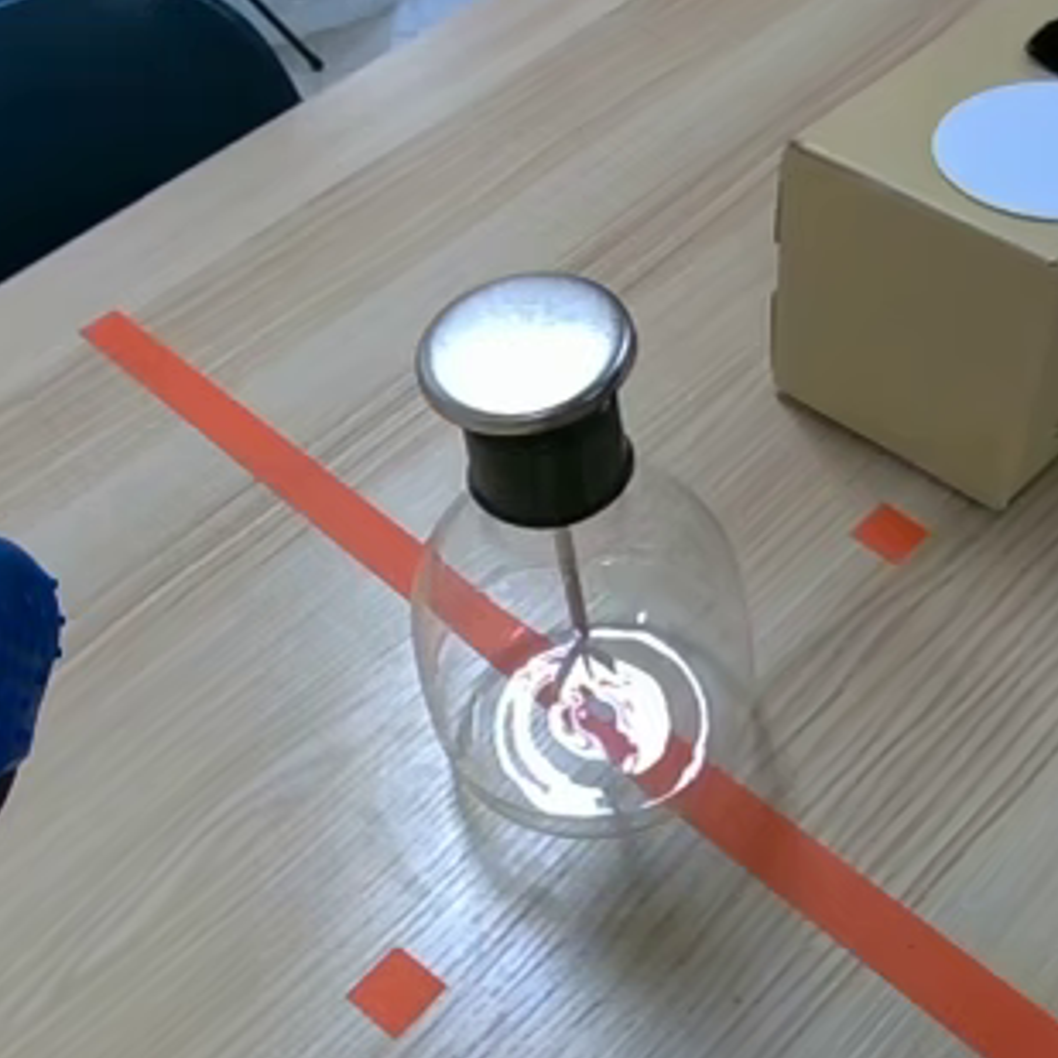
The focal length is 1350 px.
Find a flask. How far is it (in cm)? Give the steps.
Location: (583, 631)
Edge pixels: (412, 593), (715, 517)
Size in the image = √((715 − 412)² + (593 − 517)²) = 312 px
Physical size ≈ 8.2 cm
Distance from the camera = focal length × physical size ÷ size in the image = 1350 × 8.2 ÷ 312 = 35.5 cm
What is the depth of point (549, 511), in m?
0.31
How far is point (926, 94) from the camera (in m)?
0.42
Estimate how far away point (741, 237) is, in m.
0.55
